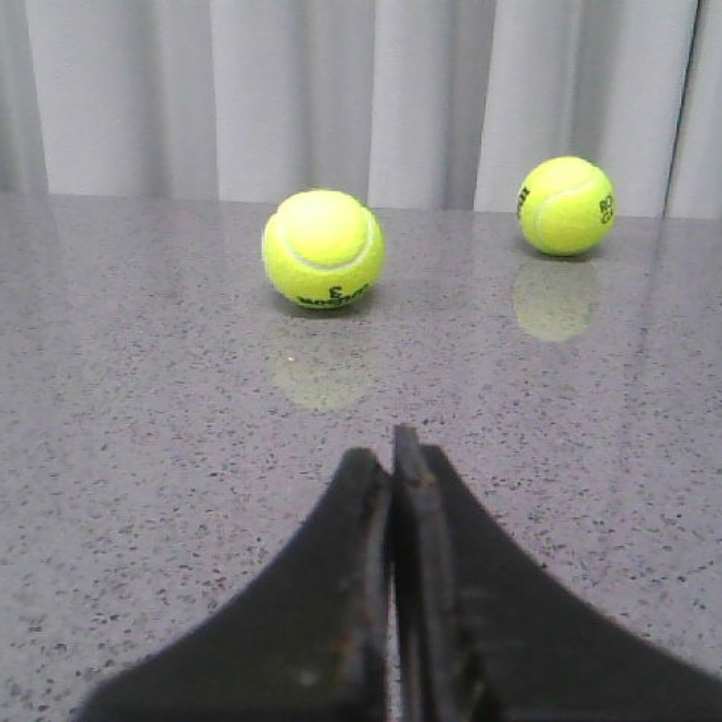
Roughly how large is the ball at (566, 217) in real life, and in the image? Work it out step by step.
Actual size ~ 6.4 cm
Endpoints: (566, 157), (566, 254)
Apparent size = 254 - 157 = 97 px
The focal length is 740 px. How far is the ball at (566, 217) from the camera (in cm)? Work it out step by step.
Depth = focal length * actual size / apparent size = 740 * 6.4 / 97 = 48.8 cm
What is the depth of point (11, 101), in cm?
61.2
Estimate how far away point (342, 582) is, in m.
0.075
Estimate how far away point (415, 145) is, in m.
0.604
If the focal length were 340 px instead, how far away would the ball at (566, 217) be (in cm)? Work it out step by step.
Depth = focal length * actual size / apparent size = 340 * 6.4 / 97 = 22.4 cm
